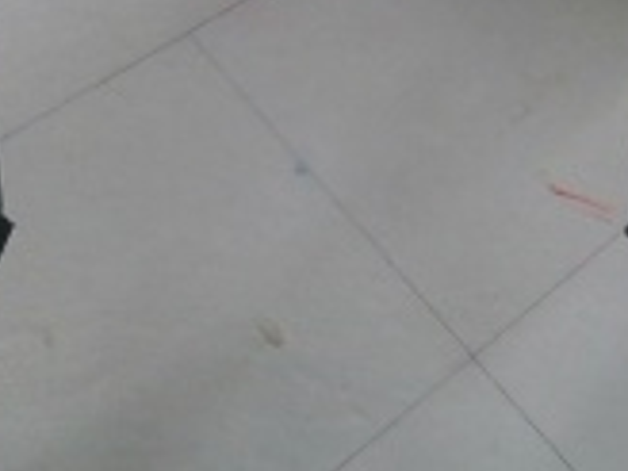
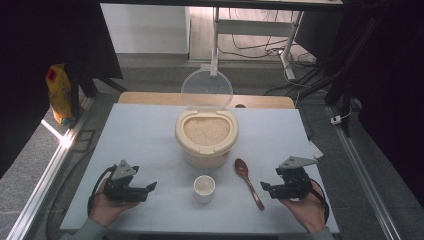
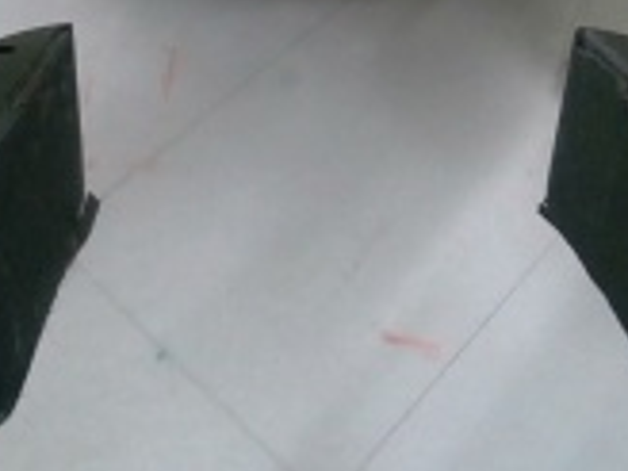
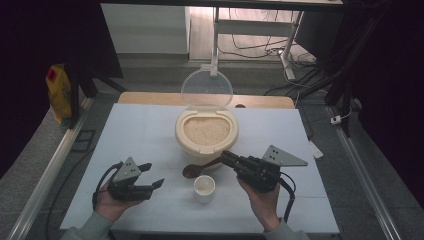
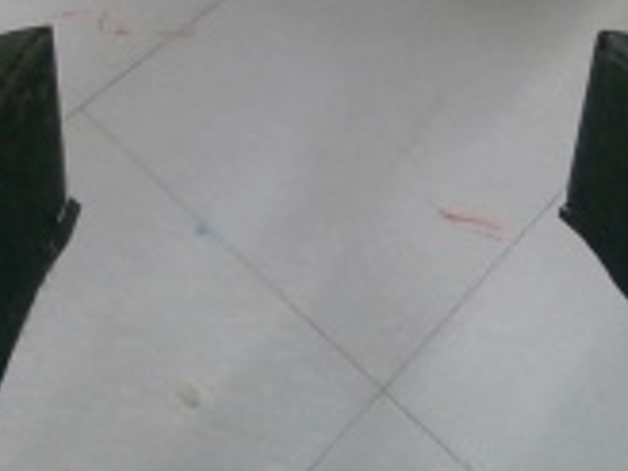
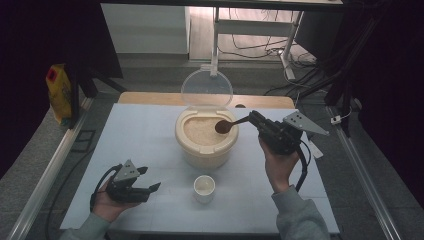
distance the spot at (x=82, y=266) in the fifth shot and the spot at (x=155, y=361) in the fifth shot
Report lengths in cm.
~2.6 centimetres
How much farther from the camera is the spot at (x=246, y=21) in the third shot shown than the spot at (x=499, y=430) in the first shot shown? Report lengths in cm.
9.2 centimetres
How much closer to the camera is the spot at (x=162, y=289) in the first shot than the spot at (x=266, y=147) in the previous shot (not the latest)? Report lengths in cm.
2.9 centimetres
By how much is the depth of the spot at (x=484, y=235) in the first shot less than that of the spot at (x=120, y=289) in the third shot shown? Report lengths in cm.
3.2 centimetres
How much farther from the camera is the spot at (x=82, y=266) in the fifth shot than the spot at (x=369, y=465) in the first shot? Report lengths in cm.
2.4 centimetres
